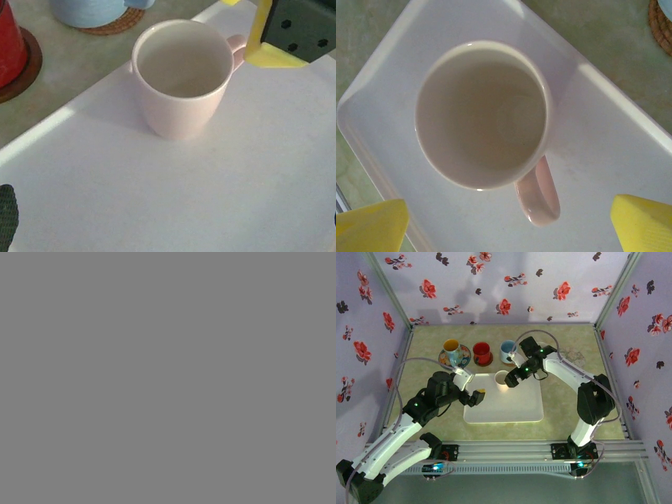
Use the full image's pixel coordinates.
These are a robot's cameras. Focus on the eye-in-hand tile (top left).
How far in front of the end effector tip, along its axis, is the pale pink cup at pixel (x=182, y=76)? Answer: Approximately 22.5 cm.
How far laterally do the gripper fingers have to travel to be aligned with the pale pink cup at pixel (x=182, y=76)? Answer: 0.6 cm right, more or less.
